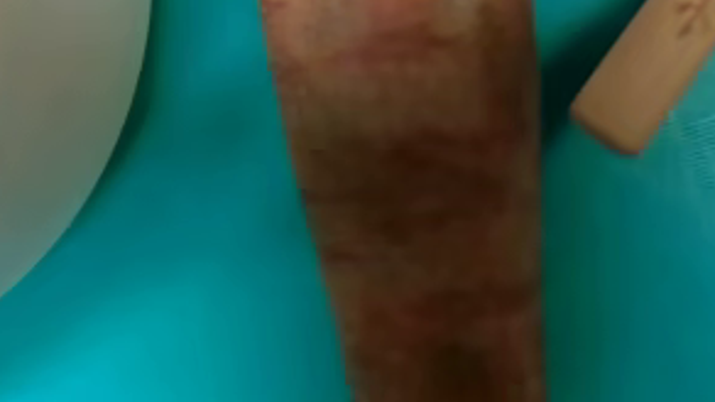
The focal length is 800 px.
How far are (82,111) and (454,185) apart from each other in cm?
3.9

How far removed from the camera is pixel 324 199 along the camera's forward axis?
0.257ft

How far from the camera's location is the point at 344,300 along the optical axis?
0.268 feet

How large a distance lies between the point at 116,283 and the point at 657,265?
7.0cm

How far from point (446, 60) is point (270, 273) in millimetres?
46

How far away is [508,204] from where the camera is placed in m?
0.076

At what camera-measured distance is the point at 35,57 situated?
0.069 metres

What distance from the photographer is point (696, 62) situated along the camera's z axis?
0.217ft

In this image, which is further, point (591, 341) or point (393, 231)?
point (591, 341)

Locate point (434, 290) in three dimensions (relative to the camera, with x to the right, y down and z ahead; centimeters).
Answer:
(0.8, 0.9, 7.7)

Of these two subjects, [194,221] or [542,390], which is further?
[194,221]

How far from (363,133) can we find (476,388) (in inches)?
1.11

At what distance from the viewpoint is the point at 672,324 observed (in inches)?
3.73

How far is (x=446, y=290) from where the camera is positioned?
7.7cm

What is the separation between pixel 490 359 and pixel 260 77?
0.048 meters

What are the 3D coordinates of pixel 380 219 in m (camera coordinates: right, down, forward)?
(0.002, 0.002, 0.075)

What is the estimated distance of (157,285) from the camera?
11.0cm

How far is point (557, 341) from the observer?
98mm

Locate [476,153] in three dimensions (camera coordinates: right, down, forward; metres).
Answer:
(0.011, -0.004, 0.073)

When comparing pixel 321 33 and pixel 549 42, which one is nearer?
pixel 321 33

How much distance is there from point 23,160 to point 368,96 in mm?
30
